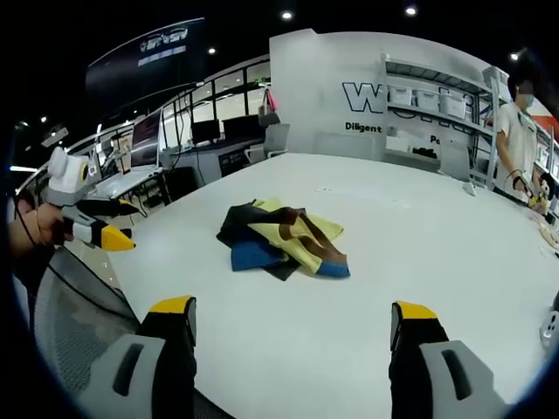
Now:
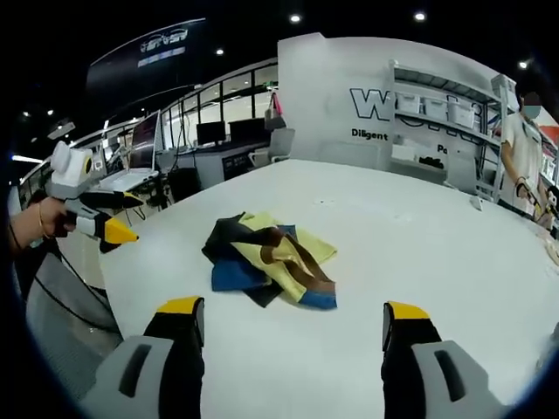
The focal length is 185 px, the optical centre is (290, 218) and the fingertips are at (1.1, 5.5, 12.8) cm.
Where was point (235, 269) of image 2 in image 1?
[254, 248]
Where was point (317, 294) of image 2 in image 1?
[332, 264]
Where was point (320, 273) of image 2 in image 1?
[332, 248]
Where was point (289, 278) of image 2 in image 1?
[305, 252]
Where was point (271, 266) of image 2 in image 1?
[288, 243]
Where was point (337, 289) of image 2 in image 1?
[348, 260]
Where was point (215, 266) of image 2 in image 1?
[233, 248]
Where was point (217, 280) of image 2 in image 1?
[237, 261]
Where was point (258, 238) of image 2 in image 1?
[274, 218]
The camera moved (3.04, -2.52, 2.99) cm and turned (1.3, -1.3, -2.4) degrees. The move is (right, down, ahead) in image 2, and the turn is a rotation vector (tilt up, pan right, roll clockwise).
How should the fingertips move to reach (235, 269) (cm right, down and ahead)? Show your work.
In image 1: (254, 248)
Lens distortion: too large to triangulate
Depth by eye ≈ 28.1 cm
Right of the camera ≈ -8.9 cm
Down from the camera ≈ 8.1 cm
Offset = (right, down, depth) - fingertips = (-8.9, 8.1, 28.1) - (1.1, 5.5, 12.8) = (-10.0, 2.6, 15.3) cm
Is that point where the fingertips would close? no
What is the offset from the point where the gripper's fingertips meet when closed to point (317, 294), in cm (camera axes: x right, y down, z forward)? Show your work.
In image 1: (332, 264)
Lens distortion: too large to triangulate
Depth by eye ≈ 24.0 cm
Right of the camera ≈ 3.8 cm
Down from the camera ≈ 10.5 cm
Offset = (right, down, depth) - fingertips = (3.8, 10.5, 24.0) - (1.1, 5.5, 12.8) = (2.7, 5.0, 11.2) cm
Is that point where the fingertips would close? no
